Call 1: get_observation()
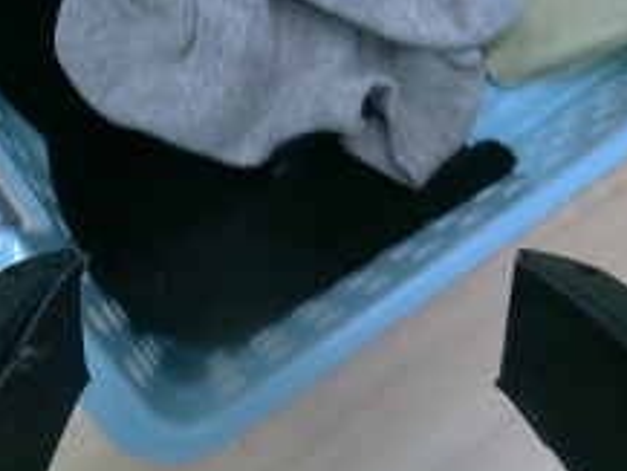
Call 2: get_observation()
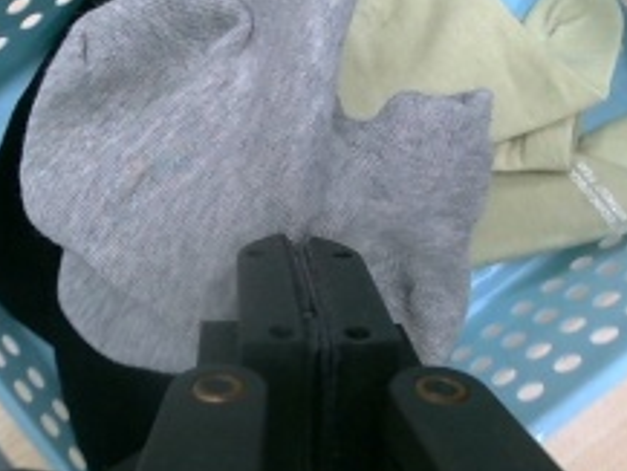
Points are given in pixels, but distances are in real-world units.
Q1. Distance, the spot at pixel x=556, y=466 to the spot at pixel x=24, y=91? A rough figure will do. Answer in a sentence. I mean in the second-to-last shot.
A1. The real-world distance between the spot at pixel x=556, y=466 and the spot at pixel x=24, y=91 is approximately 23 cm.

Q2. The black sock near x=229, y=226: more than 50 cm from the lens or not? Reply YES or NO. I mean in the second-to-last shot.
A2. NO

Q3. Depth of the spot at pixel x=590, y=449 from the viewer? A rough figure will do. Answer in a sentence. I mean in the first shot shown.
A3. The z-distance from the camera to the spot at pixel x=590, y=449 is 8 cm.

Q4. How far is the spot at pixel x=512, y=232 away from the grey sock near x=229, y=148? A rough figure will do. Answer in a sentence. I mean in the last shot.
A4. Measured in 3D, the distance from the spot at pixel x=512, y=232 to the grey sock near x=229, y=148 is 16 cm.

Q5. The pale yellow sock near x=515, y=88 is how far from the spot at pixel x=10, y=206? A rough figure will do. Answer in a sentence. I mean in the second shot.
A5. The spot at pixel x=10, y=206 and the pale yellow sock near x=515, y=88 are 19 cm apart.

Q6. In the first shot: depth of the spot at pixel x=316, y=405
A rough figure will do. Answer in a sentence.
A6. In camera coordinates, the spot at pixel x=316, y=405 has a depth of 22 cm.

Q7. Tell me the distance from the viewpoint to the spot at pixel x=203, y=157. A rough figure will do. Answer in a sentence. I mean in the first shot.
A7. Measured from the camera, the spot at pixel x=203, y=157 is 21 cm away.

